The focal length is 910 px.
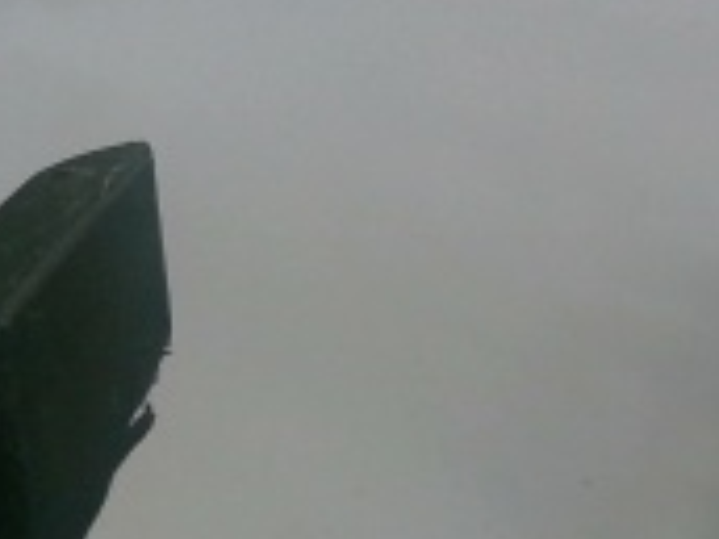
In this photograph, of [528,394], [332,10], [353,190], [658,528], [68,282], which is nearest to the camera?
[68,282]

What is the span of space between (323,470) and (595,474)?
0.214 ft

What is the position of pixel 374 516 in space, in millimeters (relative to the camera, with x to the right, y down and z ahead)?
(4, 57, 218)

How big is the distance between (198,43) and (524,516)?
201mm

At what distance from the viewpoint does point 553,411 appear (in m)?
0.22

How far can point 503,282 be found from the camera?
9.74 inches

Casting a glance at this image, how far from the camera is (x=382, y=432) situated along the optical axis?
0.753 ft

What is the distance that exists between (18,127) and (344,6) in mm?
119

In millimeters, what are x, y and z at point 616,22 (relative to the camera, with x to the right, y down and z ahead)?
(87, -83, 295)

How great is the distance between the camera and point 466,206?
0.26m

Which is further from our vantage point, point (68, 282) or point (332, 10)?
point (332, 10)

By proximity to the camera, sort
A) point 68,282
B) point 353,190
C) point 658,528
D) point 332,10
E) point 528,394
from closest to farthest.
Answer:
point 68,282 < point 658,528 < point 528,394 < point 353,190 < point 332,10

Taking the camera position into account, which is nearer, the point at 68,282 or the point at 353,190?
the point at 68,282

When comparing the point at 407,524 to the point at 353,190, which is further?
the point at 353,190

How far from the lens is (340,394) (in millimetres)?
237

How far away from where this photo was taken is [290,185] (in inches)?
10.98

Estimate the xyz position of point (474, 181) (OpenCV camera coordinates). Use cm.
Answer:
(3.5, -2.6, 26.8)

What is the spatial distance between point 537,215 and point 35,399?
20.0 cm

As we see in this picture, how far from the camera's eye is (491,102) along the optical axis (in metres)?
0.28

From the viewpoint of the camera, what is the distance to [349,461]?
0.23 m

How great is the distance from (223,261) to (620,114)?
12.8 cm

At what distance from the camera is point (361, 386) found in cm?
23.7

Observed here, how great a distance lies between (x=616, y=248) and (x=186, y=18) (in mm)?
181
